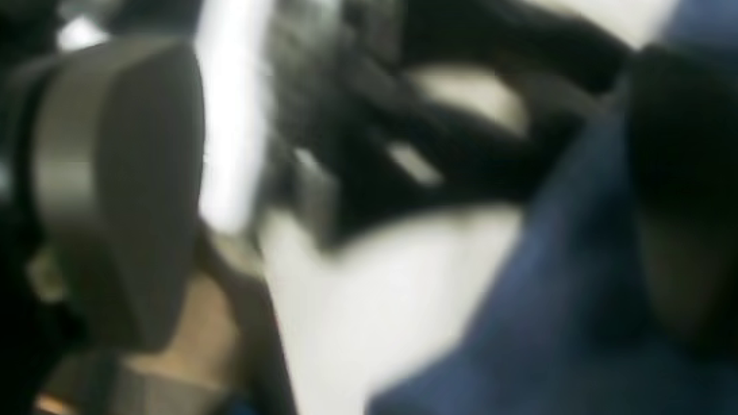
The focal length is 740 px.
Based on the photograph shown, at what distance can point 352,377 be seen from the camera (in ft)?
1.019

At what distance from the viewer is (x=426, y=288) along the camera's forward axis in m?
0.296

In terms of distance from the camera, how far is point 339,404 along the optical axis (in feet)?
1.019

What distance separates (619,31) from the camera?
26.5 cm

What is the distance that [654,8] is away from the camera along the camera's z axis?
0.256 meters

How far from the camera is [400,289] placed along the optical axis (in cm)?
30.7
